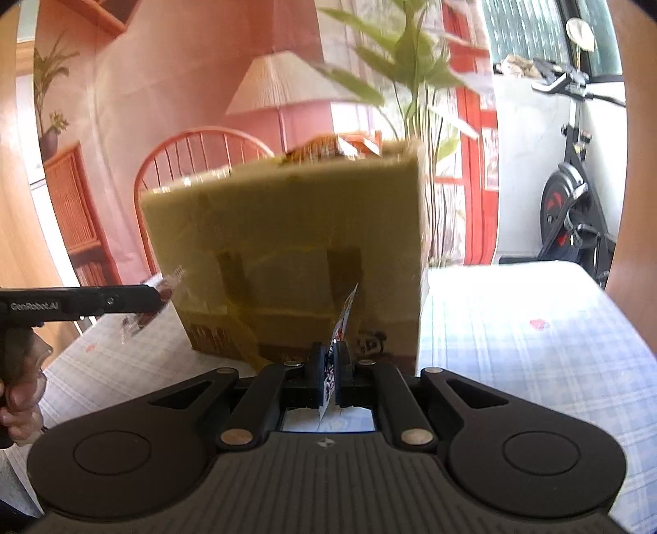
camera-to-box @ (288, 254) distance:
0.256 metres.
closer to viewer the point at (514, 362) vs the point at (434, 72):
The point at (514, 362).
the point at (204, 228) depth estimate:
0.269 metres.
